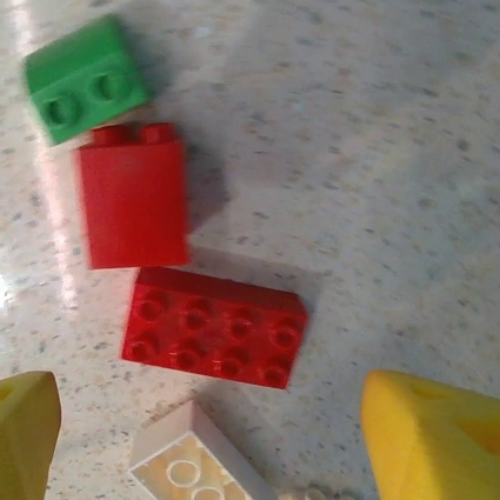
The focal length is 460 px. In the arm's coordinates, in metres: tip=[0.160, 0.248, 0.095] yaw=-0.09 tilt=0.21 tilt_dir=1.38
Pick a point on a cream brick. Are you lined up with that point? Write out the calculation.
Cream brick: pixel (194, 471)
Going straight down, the gripper lands at: (202, 256)
Error right in the image ≈ -0.005 m
Error up in the image ≈ -0.082 m
Image right, in the arm's axes = (cos(yaw), sin(yaw)) = (cos(-0.09), sin(-0.09)) = (0.996, -0.090)
Image up, in the arm's axes = (-sin(yaw), cos(yaw)) = (0.090, 0.996)
Move = error right × image right + error up × image up = -0.005 × (0.996, -0.090) + (-0.082) × (0.090, 0.996) = (-0.012, -0.081) m
Target = tip + move = (0.160, 0.248) + (-0.012, -0.081) = (0.148, 0.167) m
Length of the move = √((-0.012)² + (-0.081)²) = 0.082 m
Lined up (within 0.02 m)? 0.082 ≥ 0.02, so no
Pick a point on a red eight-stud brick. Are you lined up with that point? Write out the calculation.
Red eight-stud brick: pixel (214, 326)
Going straight down, the gripper lands at: (202, 256)
Error right in the image ≈ 0.004 m
Error up in the image ≈ -0.020 m
Image right, in the arm's axes = (cos(yaw), sin(yaw)) = (cos(-0.09), sin(-0.09)) = (0.996, -0.090)
Image up, in the arm's axes = (-sin(yaw), cos(yaw)) = (0.090, 0.996)
Move = error right × image right + error up × image up = 0.004 × (0.996, -0.090) + (-0.020) × (0.090, 0.996) = (0.002, -0.020) m
Target = tip + move = (0.160, 0.248) + (0.002, -0.020) = (0.162, 0.228) m
Length of the move = √(0.002² + (-0.020)²) = 0.02010 m
Lined up (within 0.02 m)? 0.02010 ≥ 0.02, so no
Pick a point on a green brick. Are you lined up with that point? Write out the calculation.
Green brick: pixel (85, 79)
Going straight down, the gripper lands at: (202, 256)
Error right in the image ≈ -0.034 m
Error up in the image ≈ 0.064 m
Image right, in the arm's axes = (cos(yaw), sin(yaw)) = (cos(-0.09), sin(-0.09)) = (0.996, -0.090)
Image up, in the arm's axes = (-sin(yaw), cos(yaw)) = (0.090, 0.996)
Move = error right × image right + error up × image up = -0.034 × (0.996, -0.090) + 0.064 × (0.090, 0.996) = (-0.028, 0.067) m
Target = tip + move = (0.160, 0.248) + (-0.028, 0.067) = (0.132, 0.315) m
Length of the move = √((-0.028)² + 0.067²) = 0.073 m
Lined up (within 0.02 m)? 0.073 ≥ 0.02, so no
